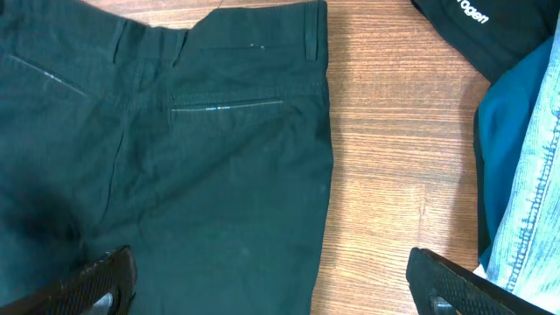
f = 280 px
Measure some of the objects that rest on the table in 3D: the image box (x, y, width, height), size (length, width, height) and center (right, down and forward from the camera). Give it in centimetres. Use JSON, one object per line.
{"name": "teal blue garment", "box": [478, 38, 75, 204], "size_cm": [16.0, 3.4, 3.1], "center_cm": [18.2, -1.7, 24.0]}

